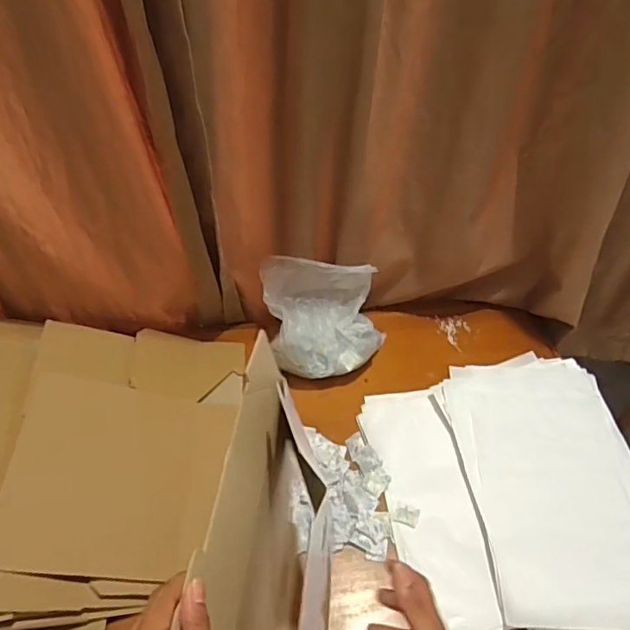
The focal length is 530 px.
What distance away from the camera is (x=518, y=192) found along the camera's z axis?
87.0 cm

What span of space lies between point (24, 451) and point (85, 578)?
180 millimetres

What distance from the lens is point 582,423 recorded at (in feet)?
2.794

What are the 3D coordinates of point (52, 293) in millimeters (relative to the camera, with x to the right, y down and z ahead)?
(-413, -34, 843)

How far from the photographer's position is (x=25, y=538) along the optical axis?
2.170 ft

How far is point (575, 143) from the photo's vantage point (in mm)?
733

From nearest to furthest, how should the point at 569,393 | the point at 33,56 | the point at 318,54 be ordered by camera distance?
the point at 33,56, the point at 318,54, the point at 569,393

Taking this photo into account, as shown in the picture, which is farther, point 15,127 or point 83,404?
point 83,404

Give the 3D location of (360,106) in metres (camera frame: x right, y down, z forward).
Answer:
(0.060, -0.271, 0.692)

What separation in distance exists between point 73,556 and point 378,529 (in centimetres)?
40.2

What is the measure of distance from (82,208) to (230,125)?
0.243 m

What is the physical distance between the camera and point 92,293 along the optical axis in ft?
2.881

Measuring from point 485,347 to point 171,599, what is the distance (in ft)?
2.469

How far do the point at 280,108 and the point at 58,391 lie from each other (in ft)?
1.625

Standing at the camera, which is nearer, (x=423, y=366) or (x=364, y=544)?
(x=364, y=544)

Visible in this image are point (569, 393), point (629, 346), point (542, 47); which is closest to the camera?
point (542, 47)

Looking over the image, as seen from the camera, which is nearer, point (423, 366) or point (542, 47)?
point (542, 47)

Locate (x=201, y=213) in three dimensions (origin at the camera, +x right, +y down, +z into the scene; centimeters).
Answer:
(-16.0, -14.4, 75.3)

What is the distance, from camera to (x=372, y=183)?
0.816 metres

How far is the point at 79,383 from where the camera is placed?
780mm

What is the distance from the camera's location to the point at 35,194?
0.717 meters

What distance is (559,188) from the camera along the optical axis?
0.794m

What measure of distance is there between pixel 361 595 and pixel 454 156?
61.4 centimetres
